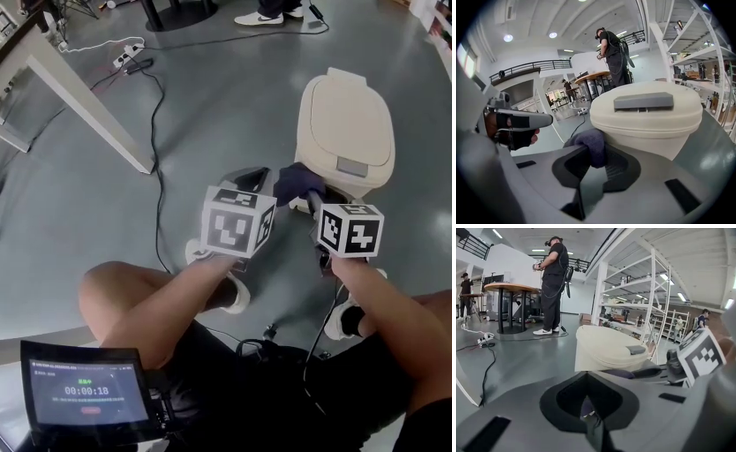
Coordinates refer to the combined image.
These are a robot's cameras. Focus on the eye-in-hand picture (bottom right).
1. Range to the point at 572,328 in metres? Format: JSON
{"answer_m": 1.88}
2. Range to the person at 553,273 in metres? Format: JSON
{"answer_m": 0.79}
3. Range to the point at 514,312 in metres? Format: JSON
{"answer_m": 1.30}
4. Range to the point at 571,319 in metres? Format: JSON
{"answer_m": 3.08}
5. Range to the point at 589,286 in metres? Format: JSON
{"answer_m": 5.33}
